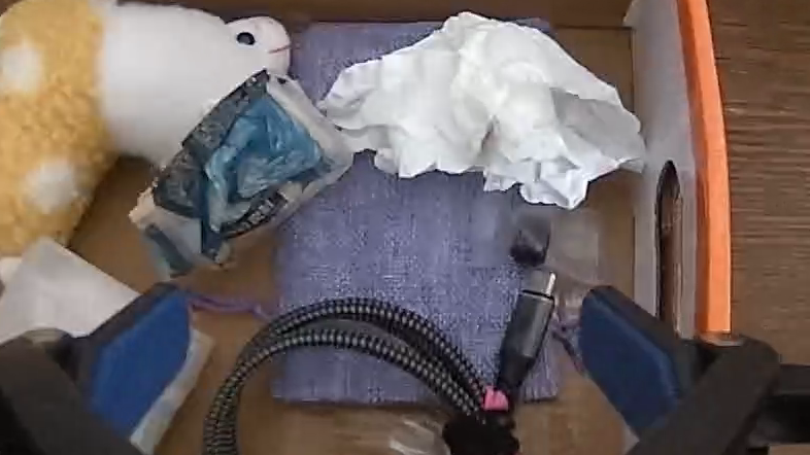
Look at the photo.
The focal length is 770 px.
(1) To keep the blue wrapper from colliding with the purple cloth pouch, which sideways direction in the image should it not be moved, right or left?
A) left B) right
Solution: B
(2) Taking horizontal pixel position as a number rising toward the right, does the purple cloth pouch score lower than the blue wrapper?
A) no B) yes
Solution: A
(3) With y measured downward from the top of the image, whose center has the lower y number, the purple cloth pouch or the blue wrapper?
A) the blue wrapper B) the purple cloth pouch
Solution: A
